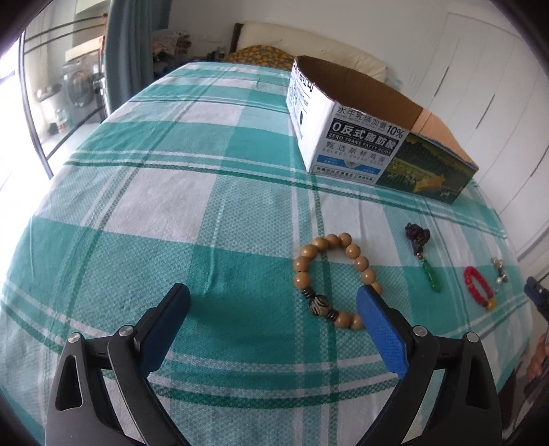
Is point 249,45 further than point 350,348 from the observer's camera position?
Yes

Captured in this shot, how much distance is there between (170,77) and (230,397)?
546 millimetres

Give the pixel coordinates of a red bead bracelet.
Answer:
(469, 277)

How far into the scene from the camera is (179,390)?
79 millimetres

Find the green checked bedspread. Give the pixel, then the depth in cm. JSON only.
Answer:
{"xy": [171, 164], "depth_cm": 17.7}

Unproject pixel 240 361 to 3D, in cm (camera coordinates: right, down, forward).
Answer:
(-1.7, 7.2, 9.7)

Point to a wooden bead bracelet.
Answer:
(302, 262)

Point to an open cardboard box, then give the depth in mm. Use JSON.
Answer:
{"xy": [360, 137], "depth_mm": 172}

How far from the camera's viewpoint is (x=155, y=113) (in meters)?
0.235

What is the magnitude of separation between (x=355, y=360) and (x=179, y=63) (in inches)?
98.16

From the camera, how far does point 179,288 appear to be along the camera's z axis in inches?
3.96

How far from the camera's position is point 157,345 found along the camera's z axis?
67 millimetres

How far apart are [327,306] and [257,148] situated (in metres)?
0.172

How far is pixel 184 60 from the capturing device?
5.230 ft

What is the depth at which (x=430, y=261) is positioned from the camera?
172mm

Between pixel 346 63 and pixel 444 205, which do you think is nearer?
pixel 444 205

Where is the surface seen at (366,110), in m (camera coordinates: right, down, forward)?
(0.176, -0.218, 0.325)

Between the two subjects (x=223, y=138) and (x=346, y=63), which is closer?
(x=223, y=138)

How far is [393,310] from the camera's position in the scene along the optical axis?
3.17 inches

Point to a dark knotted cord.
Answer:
(418,233)

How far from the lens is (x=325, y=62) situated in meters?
0.254

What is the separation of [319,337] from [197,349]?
0.071 meters
